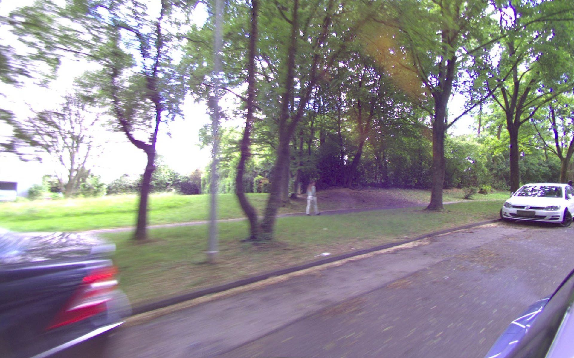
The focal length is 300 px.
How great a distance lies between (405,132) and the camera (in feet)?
73.1

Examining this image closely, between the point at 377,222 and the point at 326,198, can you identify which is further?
the point at 326,198

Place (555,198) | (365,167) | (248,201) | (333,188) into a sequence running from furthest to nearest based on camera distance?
(365,167), (333,188), (555,198), (248,201)

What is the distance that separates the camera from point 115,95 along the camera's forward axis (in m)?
7.00

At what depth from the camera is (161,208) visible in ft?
45.6

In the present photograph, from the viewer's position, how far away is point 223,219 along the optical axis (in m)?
10.1

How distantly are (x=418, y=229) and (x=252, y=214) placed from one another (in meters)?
5.20

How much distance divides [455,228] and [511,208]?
3649 millimetres

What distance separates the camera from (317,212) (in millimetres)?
14042

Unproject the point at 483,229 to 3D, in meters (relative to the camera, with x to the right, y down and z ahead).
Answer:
(6.12, 1.60, 9.06)

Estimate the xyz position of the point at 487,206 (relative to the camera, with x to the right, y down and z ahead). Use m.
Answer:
(10.42, 1.50, 15.11)

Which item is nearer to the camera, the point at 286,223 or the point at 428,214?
the point at 286,223

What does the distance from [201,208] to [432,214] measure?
33.5 ft

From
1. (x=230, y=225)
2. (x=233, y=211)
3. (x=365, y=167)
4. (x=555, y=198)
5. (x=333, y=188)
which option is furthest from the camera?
(x=365, y=167)

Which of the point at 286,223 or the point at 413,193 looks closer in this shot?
the point at 286,223

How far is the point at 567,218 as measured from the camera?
32.8 ft

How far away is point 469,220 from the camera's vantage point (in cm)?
1030

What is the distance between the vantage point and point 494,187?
35.3m

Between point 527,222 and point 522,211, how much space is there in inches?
26.3

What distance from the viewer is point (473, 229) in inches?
354

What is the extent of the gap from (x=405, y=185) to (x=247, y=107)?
86.3ft

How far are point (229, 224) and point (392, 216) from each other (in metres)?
6.36

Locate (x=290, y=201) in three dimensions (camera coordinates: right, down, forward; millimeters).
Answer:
(385, 1383, 16391)
